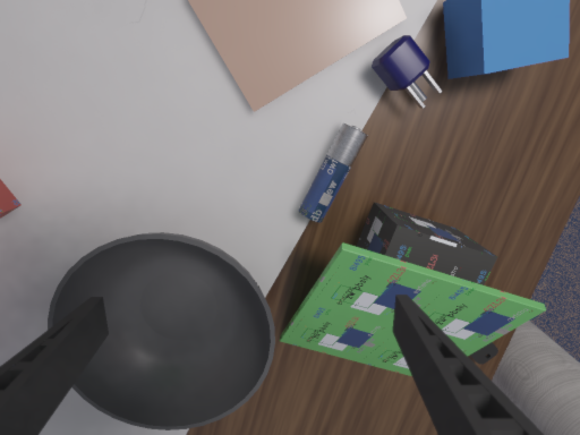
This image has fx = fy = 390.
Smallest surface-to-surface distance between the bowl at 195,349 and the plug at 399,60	14.1 centimeters
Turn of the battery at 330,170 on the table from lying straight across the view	64°
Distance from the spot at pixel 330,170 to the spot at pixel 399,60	7.5 centimeters
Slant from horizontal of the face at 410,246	0°
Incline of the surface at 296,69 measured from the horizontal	0°
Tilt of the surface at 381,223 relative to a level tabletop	90°
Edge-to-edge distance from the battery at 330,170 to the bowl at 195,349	5.1 centimeters
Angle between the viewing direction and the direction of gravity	16°
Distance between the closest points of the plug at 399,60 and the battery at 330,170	3.0 centimeters
